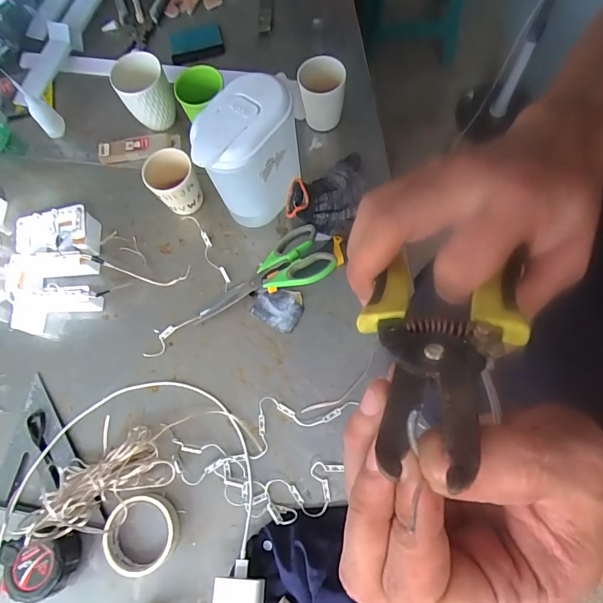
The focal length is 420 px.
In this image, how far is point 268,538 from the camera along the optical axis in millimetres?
523

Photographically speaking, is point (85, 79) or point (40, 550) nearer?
point (40, 550)

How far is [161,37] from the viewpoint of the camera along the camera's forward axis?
84.4 cm

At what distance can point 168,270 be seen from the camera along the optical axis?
25.73 inches

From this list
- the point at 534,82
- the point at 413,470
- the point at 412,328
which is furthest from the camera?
the point at 534,82

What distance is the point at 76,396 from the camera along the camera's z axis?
0.62 m

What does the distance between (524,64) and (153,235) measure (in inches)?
49.27

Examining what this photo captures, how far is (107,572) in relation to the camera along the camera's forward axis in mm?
542

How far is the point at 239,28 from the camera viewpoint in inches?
31.32

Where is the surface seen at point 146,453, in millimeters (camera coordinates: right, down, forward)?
(-205, 201, 559)

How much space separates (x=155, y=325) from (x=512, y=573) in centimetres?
57.7

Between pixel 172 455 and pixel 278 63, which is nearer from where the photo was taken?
pixel 172 455

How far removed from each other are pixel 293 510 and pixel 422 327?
45.5 cm

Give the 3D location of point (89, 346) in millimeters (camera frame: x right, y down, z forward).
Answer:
(-323, 68, 644)

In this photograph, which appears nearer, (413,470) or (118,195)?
(413,470)

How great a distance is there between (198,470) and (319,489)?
0.532 feet

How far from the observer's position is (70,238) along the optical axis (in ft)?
2.12

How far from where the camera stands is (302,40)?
31.38 inches

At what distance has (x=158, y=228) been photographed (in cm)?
68.7

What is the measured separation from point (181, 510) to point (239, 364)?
0.20m

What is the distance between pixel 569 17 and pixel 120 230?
1352 millimetres

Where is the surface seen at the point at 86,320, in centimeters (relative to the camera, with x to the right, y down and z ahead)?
(-33.3, 2.9, 65.5)

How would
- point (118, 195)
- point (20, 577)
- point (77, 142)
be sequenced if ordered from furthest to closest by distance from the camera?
point (77, 142), point (118, 195), point (20, 577)
